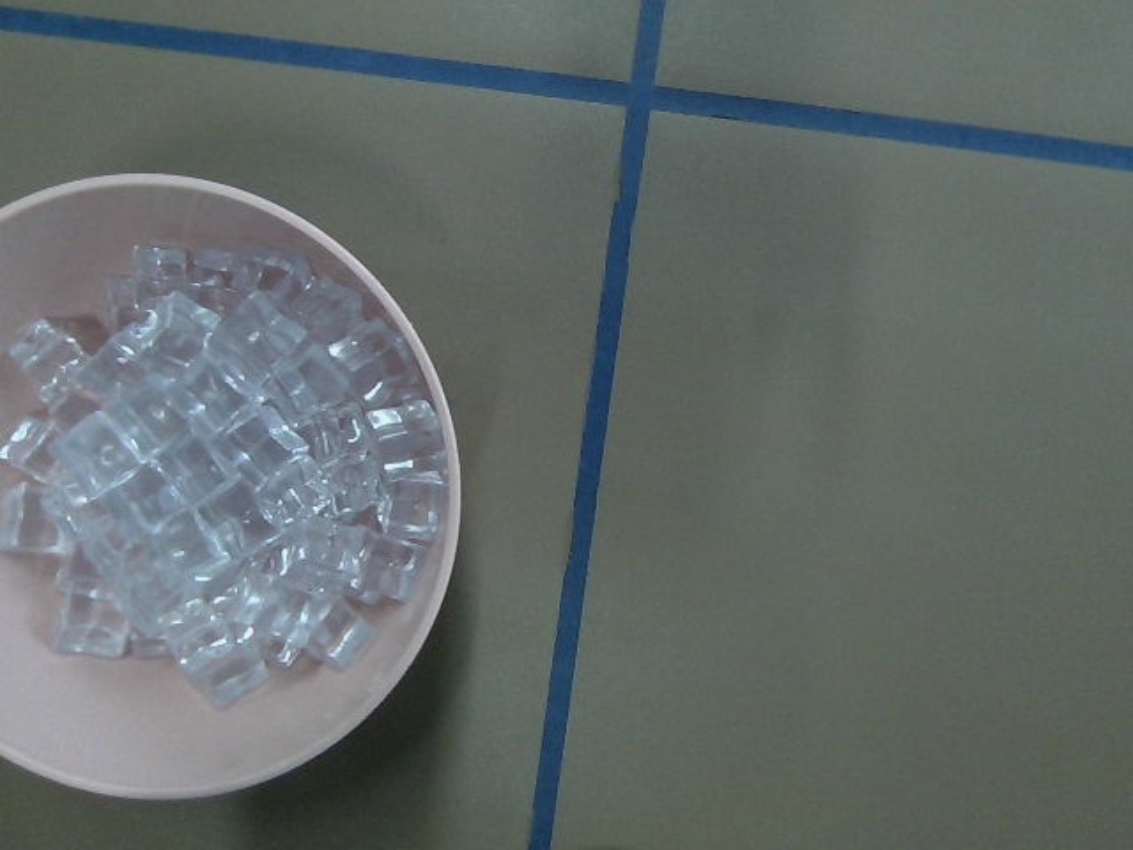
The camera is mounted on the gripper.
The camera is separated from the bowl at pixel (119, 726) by 11.8 in.
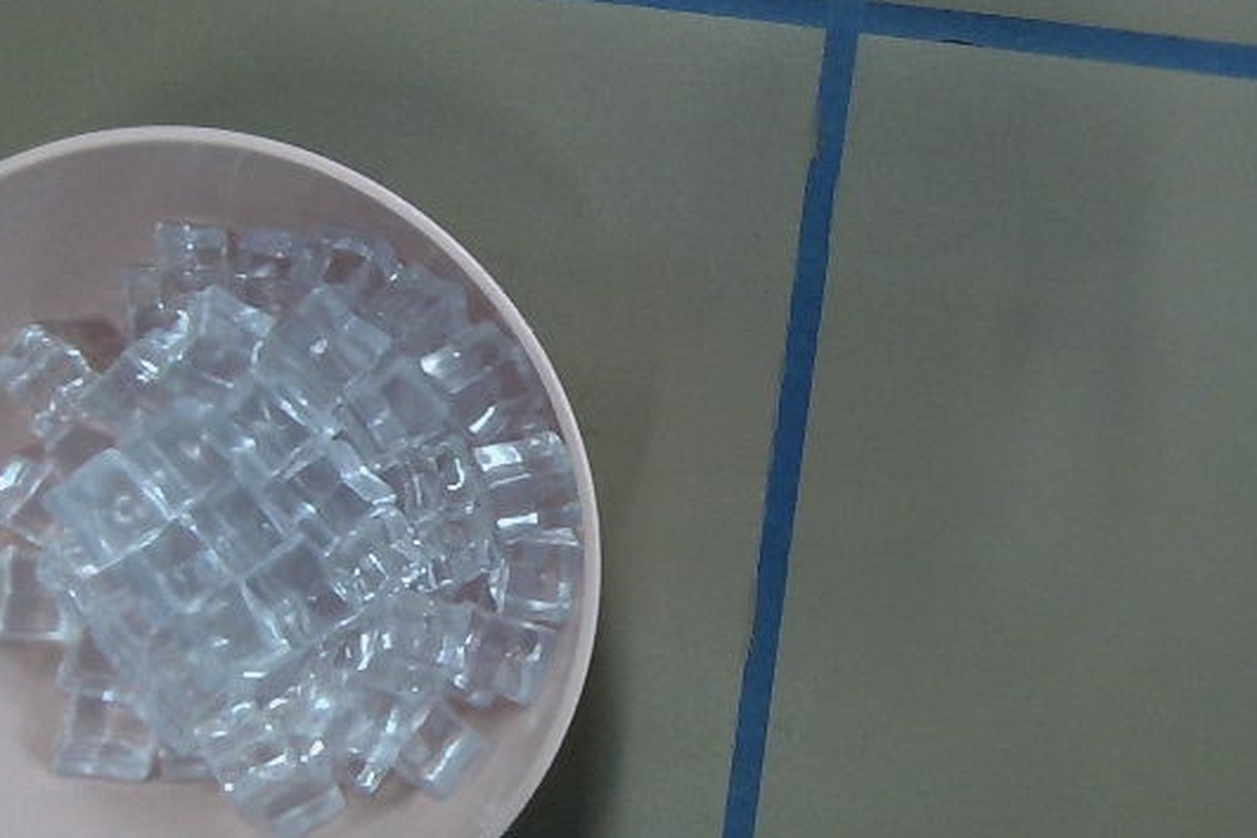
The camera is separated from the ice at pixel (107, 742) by 12.4 in.
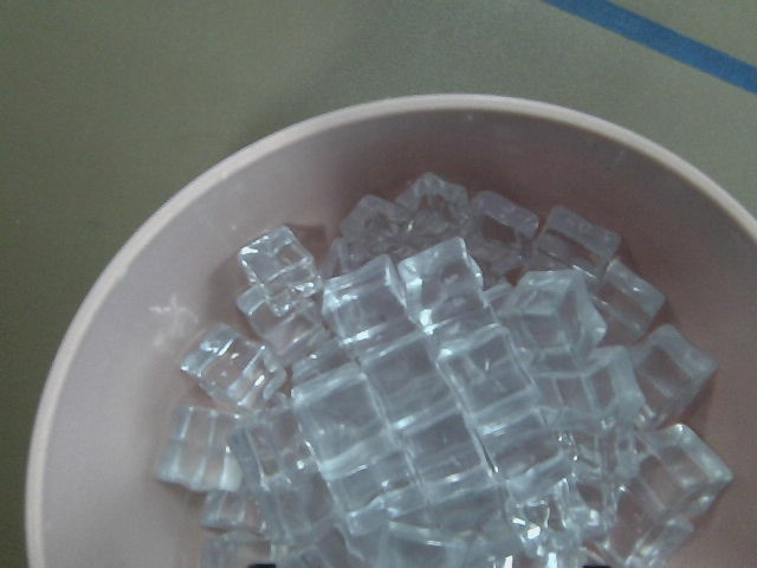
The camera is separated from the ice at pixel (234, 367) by 7.0 in.
